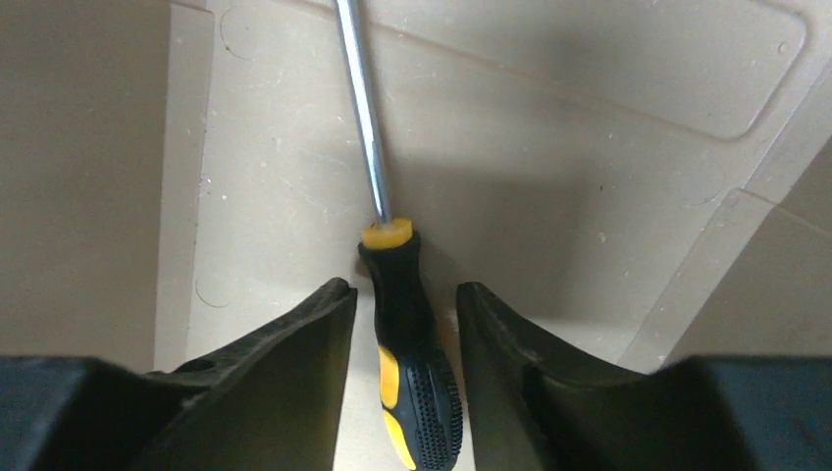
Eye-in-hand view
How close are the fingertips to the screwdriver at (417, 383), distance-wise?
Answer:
3.3 centimetres
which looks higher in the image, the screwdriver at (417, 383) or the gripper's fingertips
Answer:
the gripper's fingertips
